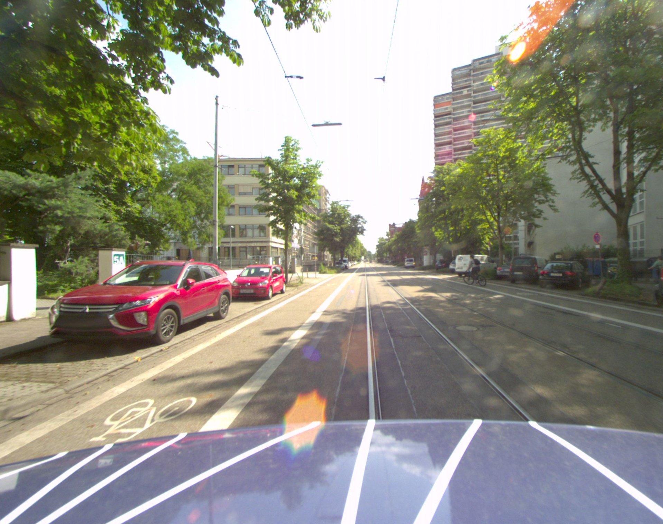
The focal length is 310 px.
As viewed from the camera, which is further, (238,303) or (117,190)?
(117,190)

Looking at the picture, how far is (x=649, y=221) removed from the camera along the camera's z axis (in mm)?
20543

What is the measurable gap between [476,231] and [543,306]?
89.4ft

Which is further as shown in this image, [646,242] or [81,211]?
[646,242]

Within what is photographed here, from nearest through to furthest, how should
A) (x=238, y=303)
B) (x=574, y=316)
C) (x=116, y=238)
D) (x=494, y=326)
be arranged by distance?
(x=494, y=326), (x=574, y=316), (x=238, y=303), (x=116, y=238)

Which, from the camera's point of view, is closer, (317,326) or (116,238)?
(317,326)

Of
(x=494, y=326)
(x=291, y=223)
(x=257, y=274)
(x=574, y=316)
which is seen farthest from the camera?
(x=291, y=223)

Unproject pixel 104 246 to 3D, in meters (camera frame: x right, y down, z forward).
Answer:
(-11.05, -0.79, 17.30)

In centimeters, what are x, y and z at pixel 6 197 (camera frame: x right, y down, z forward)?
(-1390, -279, 1572)

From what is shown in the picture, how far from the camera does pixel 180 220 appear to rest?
1003 inches

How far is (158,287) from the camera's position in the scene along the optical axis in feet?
28.0

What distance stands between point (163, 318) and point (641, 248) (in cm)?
3754

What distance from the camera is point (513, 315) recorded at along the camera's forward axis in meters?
8.38

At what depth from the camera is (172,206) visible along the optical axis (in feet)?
82.2

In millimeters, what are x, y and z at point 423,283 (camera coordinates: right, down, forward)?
(6331, 1425, 20648)

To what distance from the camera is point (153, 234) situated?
26.4m

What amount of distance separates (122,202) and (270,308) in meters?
18.0

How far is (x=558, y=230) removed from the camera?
2937 cm

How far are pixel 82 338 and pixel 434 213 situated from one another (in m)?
38.7

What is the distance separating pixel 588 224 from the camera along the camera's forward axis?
27987mm

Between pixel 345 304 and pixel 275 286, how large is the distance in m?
3.95

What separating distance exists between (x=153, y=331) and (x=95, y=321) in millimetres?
856

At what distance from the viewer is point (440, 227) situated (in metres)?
41.1
